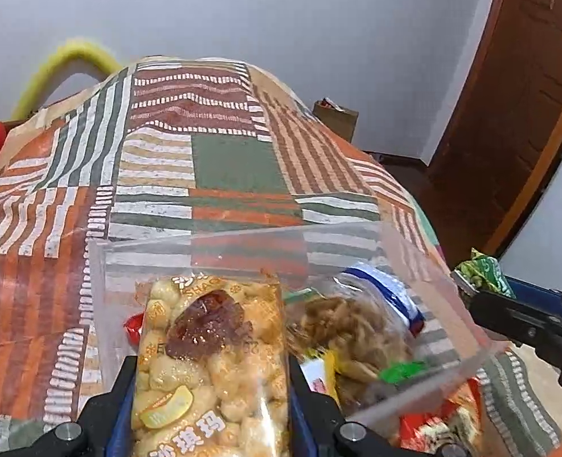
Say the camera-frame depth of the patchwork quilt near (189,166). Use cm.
roughly 38.9cm
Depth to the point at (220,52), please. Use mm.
roughly 1337mm
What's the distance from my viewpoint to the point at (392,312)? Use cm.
roughly 21.3cm
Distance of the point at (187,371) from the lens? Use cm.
roughly 8.6cm
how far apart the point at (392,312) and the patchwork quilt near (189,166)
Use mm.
roughly 277mm
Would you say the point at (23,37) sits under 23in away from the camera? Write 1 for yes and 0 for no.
0
